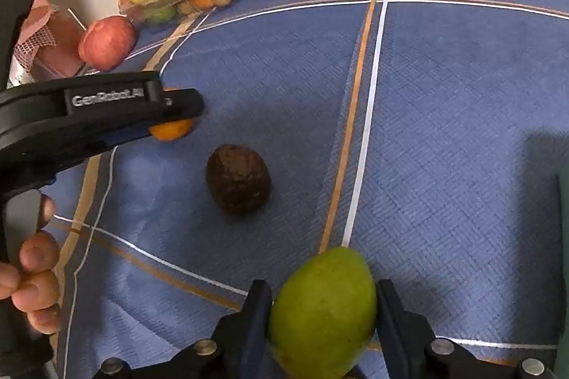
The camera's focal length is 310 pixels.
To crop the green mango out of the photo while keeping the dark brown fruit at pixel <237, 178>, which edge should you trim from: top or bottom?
bottom
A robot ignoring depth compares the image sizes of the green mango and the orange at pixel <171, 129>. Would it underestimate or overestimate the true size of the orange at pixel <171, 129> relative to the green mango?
underestimate
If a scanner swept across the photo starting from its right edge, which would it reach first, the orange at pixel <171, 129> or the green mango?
the green mango
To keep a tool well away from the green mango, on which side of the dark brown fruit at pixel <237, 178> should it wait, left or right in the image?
left
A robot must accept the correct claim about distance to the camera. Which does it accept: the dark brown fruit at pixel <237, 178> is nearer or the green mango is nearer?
the green mango is nearer
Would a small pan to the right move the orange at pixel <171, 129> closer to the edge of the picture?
yes
